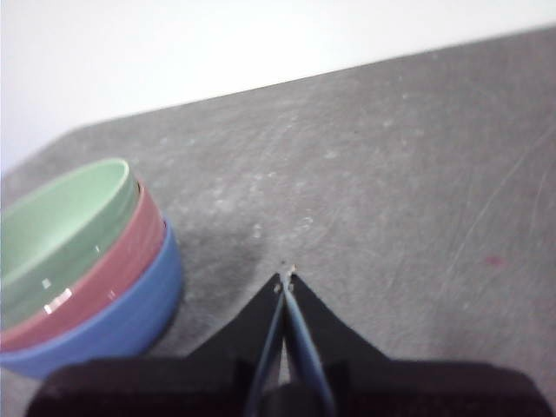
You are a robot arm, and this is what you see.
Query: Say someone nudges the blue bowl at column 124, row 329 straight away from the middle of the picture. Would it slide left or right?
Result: Left.
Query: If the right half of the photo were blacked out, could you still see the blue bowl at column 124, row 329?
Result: Yes.
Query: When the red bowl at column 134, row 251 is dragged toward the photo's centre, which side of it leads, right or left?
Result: Right.
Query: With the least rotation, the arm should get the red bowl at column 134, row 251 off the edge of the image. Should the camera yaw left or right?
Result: Right.
